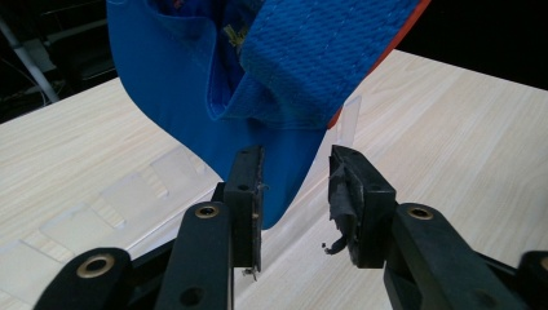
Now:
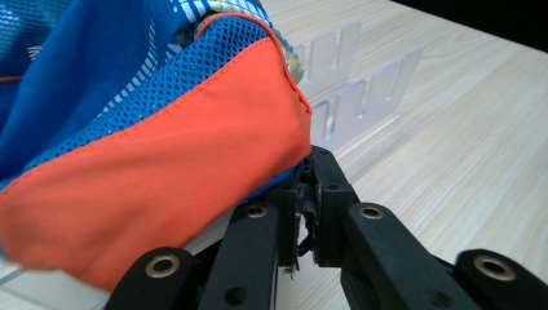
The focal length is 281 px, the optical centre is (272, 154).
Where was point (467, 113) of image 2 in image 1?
[416, 142]
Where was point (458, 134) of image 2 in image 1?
[408, 165]
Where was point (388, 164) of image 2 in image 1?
hidden
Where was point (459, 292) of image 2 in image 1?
on the gripper
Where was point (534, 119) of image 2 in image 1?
[476, 142]
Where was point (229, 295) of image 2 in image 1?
on the gripper
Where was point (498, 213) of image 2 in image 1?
hidden
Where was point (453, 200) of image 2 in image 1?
hidden
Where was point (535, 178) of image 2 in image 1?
[477, 201]
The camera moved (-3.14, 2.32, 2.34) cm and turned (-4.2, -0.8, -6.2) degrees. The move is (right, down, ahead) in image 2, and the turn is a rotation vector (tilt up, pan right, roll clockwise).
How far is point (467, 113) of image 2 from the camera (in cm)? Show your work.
Match in image 1: (416, 142)
Lens distortion: small
With the camera's turn undone = (416, 142) rotated by (4.2, 0.8, 6.2) degrees = (423, 137)
Shift in x = 423 - 467 = -44 px
Pixels from centre = 423 - 272 = 151 px
Depth = (focal length × move right - pixels from centre × move ahead) / shift = (281 × (-3.14) - 151 × 2.34) / (-44) = (-882.34 - 353.34) / (-44) = -1235.68 / (-44) = 28.1 cm
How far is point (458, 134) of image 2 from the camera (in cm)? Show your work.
Match in image 1: (408, 165)
Lens distortion: small
With the camera's turn undone = (408, 165) rotated by (4.2, 0.8, 6.2) degrees = (412, 159)
Shift in x = 412 - 458 = -46 px
Pixels from centre = 412 - 272 = 140 px
Depth = (focal length × move right - pixels from centre × move ahead) / shift = (281 × (-3.14) - 140 × 2.34) / (-46) = (-882.34 - 327.6) / (-46) = -1209.94 / (-46) = 26.3 cm
